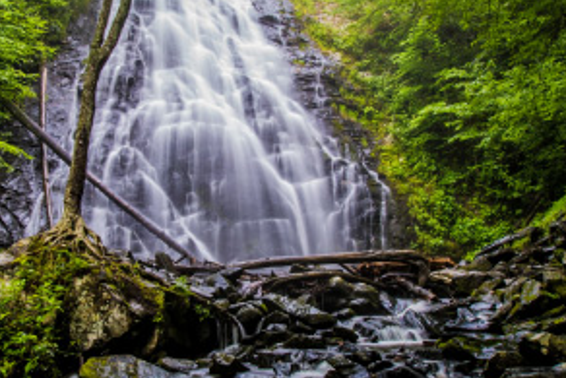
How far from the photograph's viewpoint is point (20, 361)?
3970mm

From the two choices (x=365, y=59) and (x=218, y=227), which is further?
(x=365, y=59)

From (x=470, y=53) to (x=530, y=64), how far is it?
3.50m

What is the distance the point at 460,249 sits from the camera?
11429mm

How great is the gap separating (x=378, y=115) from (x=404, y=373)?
11.5m

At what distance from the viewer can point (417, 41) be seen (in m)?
14.6

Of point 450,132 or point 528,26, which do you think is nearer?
point 528,26

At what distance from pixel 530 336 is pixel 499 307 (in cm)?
192

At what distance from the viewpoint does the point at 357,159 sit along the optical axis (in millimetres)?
14062

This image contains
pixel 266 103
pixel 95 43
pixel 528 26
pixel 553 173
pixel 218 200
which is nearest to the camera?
pixel 95 43

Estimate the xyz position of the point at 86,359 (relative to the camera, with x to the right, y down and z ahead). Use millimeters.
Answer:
(-1983, 1660, 4546)

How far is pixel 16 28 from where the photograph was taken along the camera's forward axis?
32.1ft

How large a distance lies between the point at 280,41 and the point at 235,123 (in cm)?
589

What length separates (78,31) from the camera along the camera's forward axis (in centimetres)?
1499

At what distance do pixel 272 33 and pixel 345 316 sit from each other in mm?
14494

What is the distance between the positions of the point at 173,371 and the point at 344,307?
324 cm

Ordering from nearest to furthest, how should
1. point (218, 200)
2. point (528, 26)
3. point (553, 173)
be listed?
1. point (528, 26)
2. point (553, 173)
3. point (218, 200)

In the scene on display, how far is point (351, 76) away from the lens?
1699cm

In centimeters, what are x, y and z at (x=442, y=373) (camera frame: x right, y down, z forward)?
(159, 184, 533)

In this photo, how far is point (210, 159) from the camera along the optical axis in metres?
13.0

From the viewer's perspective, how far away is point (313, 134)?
14.6m

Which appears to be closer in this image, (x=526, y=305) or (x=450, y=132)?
(x=526, y=305)

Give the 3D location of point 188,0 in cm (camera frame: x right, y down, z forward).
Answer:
(-428, -854, 1900)
